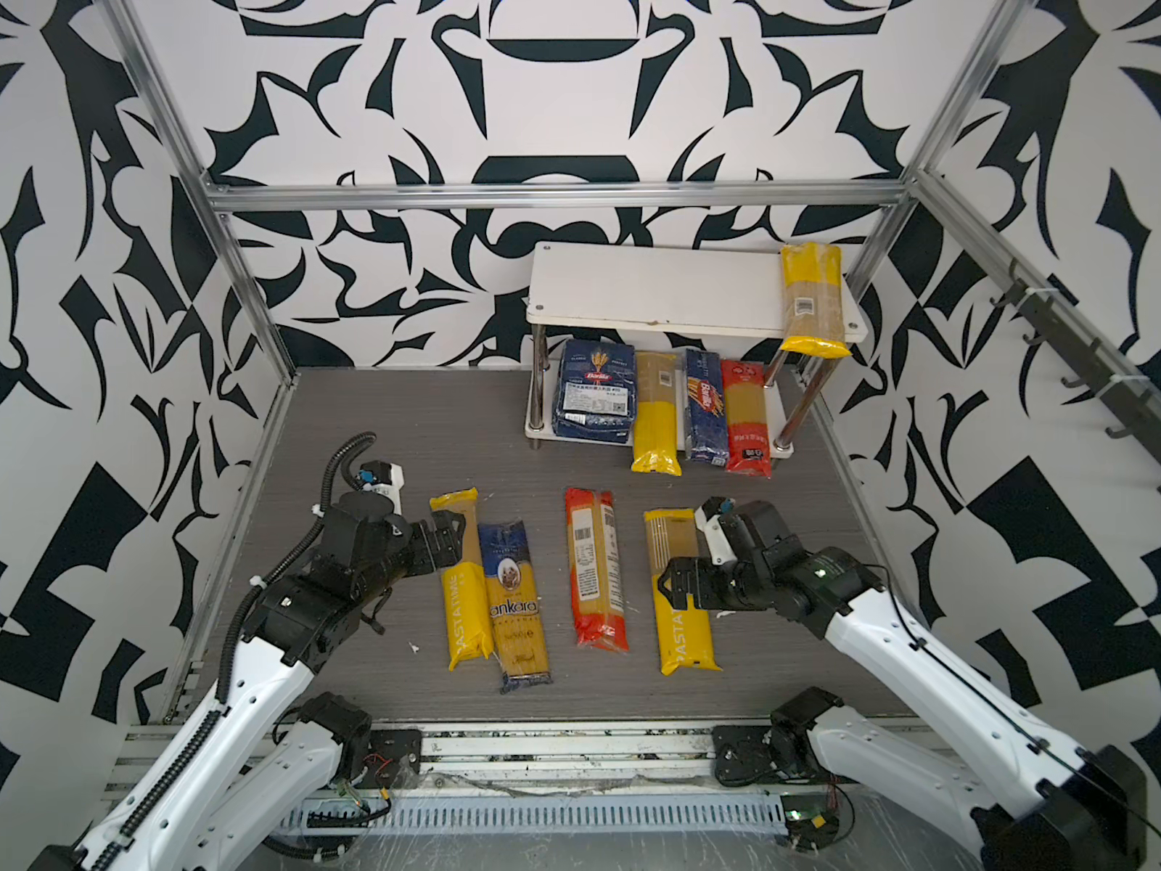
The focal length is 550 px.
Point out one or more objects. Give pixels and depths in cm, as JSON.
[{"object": "red yellow spaghetti bag", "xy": [748, 451], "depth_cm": 96.2}, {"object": "blue Barilla pasta box", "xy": [593, 401], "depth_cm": 100.3}, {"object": "blue Barilla spaghetti bag", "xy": [706, 434], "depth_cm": 98.9}]
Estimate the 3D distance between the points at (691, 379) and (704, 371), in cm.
3.2
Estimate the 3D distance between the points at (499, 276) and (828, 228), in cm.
62.0
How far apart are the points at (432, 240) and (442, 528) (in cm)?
60.4
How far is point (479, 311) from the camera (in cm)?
114.5
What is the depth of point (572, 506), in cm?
98.3
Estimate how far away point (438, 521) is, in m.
0.674
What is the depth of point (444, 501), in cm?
99.8
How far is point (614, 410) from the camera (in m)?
0.988
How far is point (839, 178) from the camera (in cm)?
94.5
